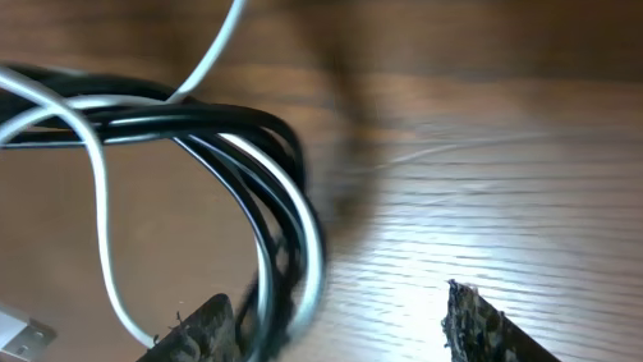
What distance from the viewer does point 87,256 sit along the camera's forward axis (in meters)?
0.271

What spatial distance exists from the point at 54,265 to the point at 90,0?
18.5 centimetres

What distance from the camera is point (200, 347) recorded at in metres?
0.074

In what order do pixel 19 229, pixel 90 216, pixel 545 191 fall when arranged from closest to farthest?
pixel 545 191
pixel 90 216
pixel 19 229

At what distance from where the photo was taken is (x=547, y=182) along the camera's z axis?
139 mm

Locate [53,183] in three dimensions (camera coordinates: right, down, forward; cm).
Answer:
(-17.0, 0.2, 26.5)

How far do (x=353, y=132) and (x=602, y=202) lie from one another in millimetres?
90

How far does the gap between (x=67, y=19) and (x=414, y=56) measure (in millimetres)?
186

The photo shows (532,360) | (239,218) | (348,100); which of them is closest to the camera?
(532,360)

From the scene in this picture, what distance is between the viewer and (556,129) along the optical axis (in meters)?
0.134

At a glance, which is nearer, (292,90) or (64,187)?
(292,90)

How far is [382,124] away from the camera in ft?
0.522

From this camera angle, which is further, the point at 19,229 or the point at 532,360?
the point at 19,229

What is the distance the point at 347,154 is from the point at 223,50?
71mm

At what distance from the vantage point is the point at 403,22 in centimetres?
14.6

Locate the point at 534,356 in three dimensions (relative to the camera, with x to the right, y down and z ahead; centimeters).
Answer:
(3.3, 2.7, 6.3)

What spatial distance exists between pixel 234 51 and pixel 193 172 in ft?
0.212

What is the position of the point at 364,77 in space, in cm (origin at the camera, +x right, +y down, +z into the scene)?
(1.7, -3.9, 15.7)

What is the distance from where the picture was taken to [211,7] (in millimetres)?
179

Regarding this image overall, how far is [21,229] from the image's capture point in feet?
0.976

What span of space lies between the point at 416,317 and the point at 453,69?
10.2 centimetres

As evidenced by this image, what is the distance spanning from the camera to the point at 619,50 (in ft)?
0.396

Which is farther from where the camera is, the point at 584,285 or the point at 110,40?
the point at 110,40
